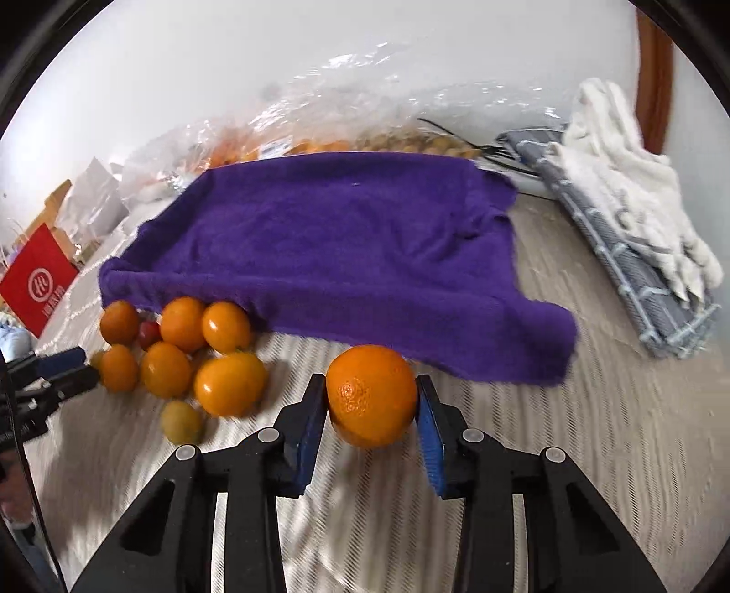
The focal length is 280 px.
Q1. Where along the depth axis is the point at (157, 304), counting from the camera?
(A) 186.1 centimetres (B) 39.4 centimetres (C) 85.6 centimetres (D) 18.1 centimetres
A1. D

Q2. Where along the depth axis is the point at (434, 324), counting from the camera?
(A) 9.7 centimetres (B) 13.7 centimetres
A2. B

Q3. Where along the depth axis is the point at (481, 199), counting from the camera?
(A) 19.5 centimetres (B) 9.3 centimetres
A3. A

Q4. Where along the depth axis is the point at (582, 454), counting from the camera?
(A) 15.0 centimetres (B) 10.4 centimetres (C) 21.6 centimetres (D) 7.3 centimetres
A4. B

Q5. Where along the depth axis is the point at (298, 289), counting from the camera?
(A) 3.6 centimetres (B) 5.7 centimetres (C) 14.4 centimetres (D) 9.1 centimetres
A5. C

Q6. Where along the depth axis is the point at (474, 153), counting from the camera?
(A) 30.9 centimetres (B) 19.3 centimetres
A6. A

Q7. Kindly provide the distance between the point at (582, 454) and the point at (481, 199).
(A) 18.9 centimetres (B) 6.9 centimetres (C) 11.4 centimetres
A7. A

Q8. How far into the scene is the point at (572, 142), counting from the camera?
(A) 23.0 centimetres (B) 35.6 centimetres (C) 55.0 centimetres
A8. A

